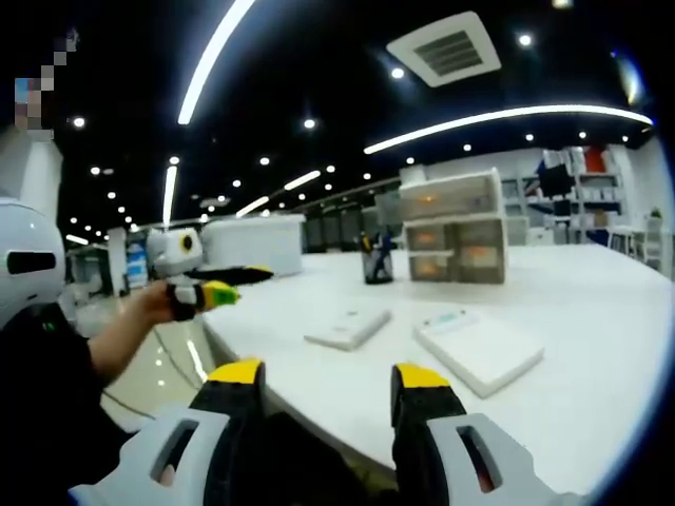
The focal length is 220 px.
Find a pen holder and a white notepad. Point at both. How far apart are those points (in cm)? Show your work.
Pen holder: pixel (378, 269), depth ≈ 55.9 cm
White notepad: pixel (486, 352), depth ≈ 15.5 cm
Difference across the image ≈ 6.6 cm
Depth difference = 55.9 - 15.5 = 40.4 cm
Straight-line distance = √(difference across the image² + depth difference²) = √(6.6² + 40.4²) = 40.9 cm
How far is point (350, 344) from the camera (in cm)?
24.6
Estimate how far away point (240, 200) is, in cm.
550.9
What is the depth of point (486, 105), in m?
2.23
